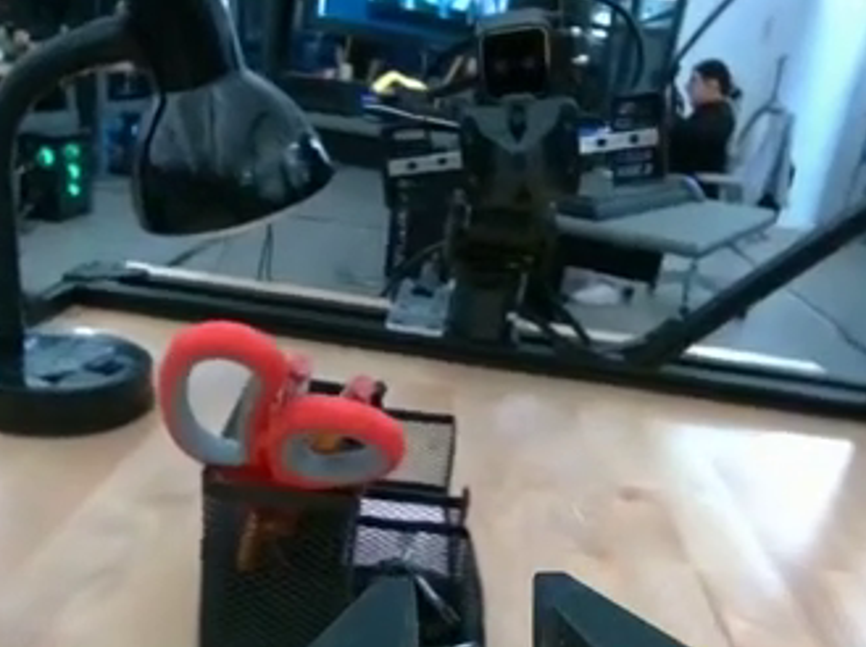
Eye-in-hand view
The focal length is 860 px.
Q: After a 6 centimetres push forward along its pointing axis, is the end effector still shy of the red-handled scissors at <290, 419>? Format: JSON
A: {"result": true}
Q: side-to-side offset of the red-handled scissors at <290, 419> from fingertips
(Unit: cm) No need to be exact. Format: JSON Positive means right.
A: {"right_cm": -4}
